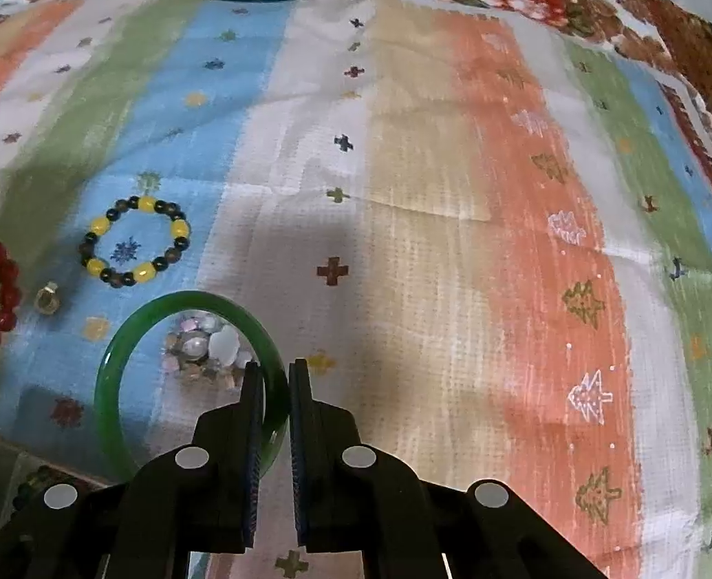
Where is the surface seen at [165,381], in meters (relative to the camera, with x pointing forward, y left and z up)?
(0.217, 0.105, -0.053)

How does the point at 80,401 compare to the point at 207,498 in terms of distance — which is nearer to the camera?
the point at 207,498

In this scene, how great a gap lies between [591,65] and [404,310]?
0.512 m

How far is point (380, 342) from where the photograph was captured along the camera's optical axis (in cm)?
24.4

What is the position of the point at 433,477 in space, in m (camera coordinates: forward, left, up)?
(0.211, -0.045, -0.100)

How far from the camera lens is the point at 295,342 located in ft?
0.778

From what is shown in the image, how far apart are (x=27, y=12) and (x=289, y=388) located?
76.7cm

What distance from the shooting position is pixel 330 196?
0.290 meters

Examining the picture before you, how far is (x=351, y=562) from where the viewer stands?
18.2 cm

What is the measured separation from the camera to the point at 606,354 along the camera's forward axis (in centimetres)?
26.6

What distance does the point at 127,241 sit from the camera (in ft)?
0.839

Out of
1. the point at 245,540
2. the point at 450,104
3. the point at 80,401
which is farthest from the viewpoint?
the point at 450,104

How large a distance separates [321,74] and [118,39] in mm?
259

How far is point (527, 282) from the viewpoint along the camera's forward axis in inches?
11.05

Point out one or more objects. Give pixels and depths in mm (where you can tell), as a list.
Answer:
- green bangle (119, 391)
- striped cloth (456, 239): 288 mm

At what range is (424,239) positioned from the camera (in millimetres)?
283

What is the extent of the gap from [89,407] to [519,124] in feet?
1.397

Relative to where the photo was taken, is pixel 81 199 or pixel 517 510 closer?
pixel 517 510
